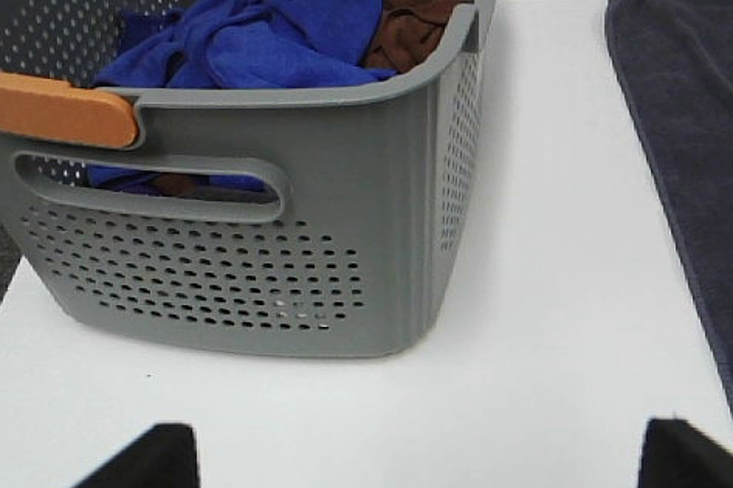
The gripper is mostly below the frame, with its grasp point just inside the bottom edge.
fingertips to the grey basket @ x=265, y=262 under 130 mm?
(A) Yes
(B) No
B
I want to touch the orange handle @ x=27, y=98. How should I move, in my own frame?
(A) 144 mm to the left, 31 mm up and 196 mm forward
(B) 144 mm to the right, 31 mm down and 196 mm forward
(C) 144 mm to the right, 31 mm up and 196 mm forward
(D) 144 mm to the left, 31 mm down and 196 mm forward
A
